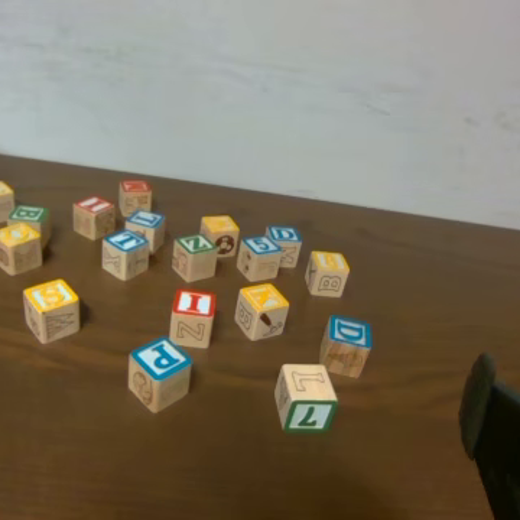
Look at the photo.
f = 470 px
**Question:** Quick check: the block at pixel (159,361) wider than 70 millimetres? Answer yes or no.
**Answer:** no

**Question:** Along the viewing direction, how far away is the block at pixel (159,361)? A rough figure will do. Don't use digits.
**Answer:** two hundred ninety-three millimetres

